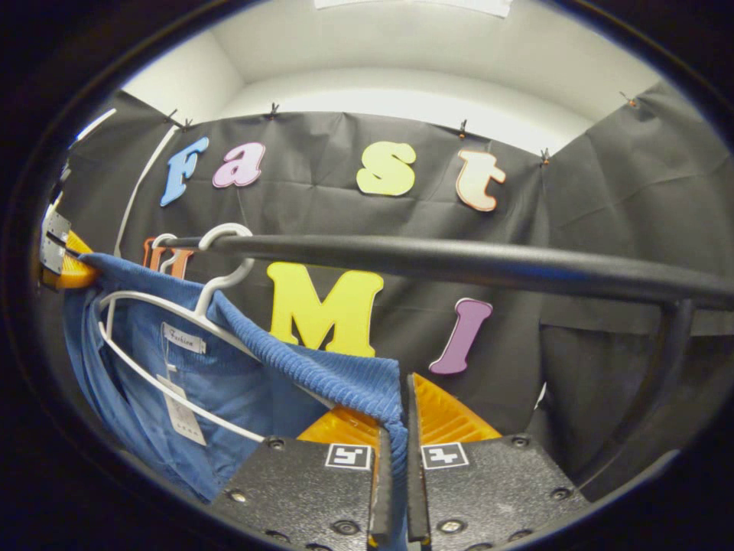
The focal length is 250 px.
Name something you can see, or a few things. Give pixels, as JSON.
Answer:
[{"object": "white hanger", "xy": [212, 286]}, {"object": "black rail", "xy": [457, 264]}]

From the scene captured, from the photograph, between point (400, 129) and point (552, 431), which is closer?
point (552, 431)

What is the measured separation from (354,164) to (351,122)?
0.255m

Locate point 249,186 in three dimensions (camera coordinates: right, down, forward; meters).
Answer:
(-0.418, -0.350, 0.733)

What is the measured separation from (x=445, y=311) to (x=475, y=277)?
2.113 ft

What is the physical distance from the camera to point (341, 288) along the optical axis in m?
0.693

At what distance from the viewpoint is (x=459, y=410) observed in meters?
0.089

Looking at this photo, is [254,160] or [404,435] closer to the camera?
[404,435]

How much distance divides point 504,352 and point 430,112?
118.7 centimetres

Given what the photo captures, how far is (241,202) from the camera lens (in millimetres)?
727

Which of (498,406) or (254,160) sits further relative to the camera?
(254,160)

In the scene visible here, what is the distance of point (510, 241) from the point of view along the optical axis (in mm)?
716

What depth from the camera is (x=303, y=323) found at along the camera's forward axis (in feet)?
2.257

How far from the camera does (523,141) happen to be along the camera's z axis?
0.848 metres

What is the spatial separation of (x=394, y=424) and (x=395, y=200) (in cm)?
72.7

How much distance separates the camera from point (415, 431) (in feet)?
0.252

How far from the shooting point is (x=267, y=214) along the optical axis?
0.726 meters

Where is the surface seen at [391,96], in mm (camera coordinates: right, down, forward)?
(83, -1031, 920)
